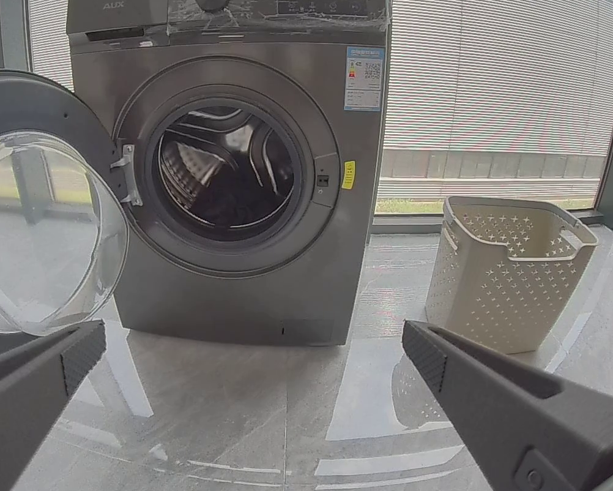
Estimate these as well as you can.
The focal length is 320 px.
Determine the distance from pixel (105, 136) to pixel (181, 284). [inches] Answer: I'd say 14.8 inches.
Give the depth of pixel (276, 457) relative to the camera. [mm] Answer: Maybe 602 millimetres.
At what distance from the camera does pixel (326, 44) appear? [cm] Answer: 45.5 centimetres from the camera.
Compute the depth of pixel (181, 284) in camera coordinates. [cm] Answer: I'd estimate 70.8 centimetres.
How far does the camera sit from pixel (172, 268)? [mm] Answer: Roughly 681 millimetres.
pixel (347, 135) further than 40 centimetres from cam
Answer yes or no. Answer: yes
